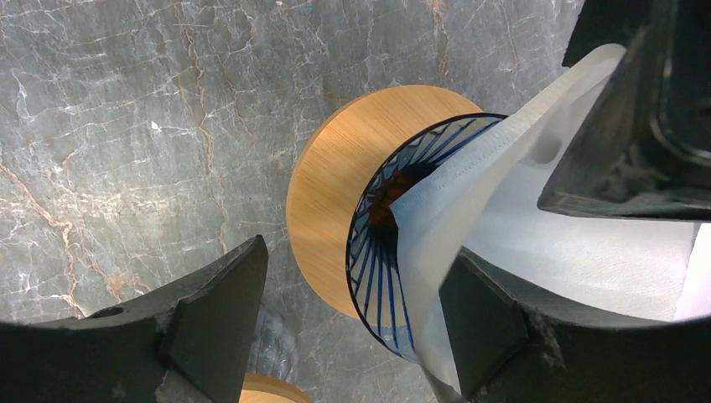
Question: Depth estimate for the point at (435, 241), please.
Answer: 12.9 cm.

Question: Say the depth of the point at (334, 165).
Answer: 15.9 cm.

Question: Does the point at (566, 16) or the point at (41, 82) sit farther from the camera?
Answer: The point at (566, 16).

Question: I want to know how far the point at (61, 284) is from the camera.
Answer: 22.5 cm.

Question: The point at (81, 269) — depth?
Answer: 22.6 cm.

